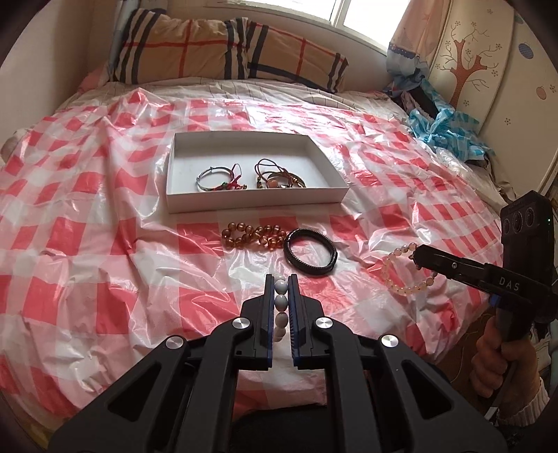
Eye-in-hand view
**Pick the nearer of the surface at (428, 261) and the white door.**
This photo doesn't show any white door.

